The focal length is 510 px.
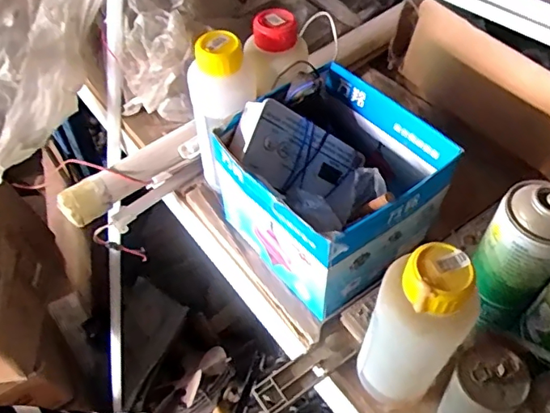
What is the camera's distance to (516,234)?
397mm

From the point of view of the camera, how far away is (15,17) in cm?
64.7

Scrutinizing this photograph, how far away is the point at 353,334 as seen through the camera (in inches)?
19.88

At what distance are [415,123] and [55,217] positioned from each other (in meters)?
1.193

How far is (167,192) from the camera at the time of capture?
2.024 ft

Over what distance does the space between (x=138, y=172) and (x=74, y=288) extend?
1.181 m

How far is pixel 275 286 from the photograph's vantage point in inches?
21.46

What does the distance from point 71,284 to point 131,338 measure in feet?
1.156

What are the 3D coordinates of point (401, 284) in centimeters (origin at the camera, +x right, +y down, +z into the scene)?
(8.6, 5.3, 34.5)

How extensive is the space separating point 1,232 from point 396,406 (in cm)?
69.0

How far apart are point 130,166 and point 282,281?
0.736 ft

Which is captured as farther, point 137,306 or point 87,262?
point 87,262

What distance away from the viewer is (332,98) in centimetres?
53.6

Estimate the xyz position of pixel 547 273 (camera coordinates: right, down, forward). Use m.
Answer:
(0.221, 0.054, 0.412)

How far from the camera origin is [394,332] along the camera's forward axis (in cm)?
36.0

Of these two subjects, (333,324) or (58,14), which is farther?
(58,14)

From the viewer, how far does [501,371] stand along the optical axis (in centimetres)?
36.6

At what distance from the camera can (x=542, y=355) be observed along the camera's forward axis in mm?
347

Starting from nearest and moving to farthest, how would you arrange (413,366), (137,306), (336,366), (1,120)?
(413,366)
(336,366)
(1,120)
(137,306)

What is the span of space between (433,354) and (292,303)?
0.187 metres

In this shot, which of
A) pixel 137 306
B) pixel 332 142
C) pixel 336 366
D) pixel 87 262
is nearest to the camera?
pixel 336 366

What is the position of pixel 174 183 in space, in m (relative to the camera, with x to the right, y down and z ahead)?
(-0.122, -0.028, 0.614)

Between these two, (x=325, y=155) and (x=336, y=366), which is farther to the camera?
(x=325, y=155)
